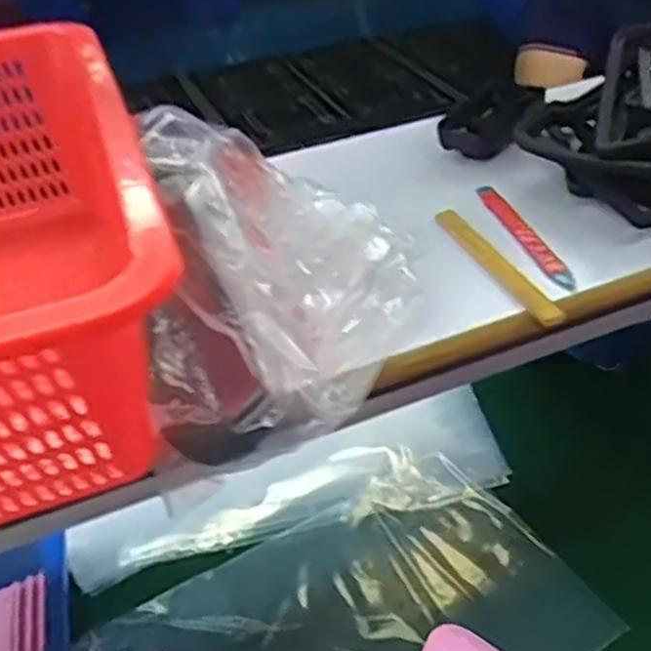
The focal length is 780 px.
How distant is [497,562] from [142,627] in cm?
34.7

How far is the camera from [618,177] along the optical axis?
0.493 metres

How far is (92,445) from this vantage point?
1.141 ft

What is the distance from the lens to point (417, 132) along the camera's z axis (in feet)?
2.044

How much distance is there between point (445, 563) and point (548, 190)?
15.09 inches

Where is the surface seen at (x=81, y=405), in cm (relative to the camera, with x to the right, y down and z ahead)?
(-9.5, 3.3, 33.0)

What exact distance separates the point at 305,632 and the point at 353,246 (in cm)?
41.6

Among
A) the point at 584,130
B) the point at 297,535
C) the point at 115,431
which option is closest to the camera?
the point at 115,431

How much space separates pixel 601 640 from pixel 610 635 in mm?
10

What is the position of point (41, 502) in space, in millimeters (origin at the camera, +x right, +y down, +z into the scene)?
(-123, 79, 361)

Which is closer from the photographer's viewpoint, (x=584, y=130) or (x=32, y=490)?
(x=32, y=490)

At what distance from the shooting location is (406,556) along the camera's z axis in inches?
30.01

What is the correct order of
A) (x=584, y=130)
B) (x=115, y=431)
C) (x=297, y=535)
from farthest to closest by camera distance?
(x=297, y=535), (x=584, y=130), (x=115, y=431)

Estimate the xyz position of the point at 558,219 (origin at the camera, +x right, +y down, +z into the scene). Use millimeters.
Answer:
(166, -76, 545)

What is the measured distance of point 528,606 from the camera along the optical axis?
703mm

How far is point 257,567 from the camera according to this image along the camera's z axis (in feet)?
2.581

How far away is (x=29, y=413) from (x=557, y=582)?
0.560 meters

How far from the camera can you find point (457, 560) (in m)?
0.745

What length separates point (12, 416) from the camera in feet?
1.058

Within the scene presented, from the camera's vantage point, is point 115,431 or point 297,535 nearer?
point 115,431

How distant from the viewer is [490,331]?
17.60 inches

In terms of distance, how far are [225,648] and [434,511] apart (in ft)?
0.801
